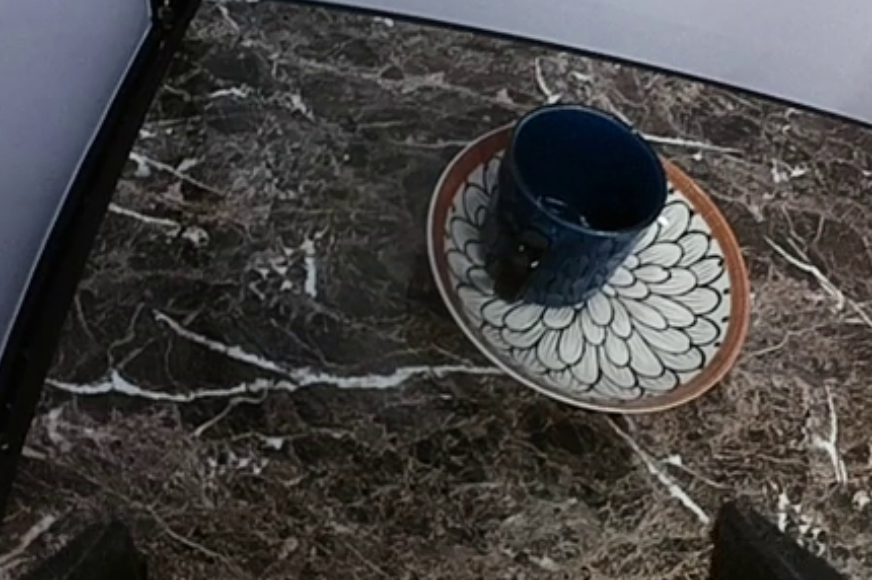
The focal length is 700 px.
Prompt: In the camera's view, which direction should the gripper travel to reach the dark cup, left or right?
Response: Right.

Prompt: Which way should the gripper move sideways to back away from the dark cup, right or left, from the camera's view?
Response: Left.

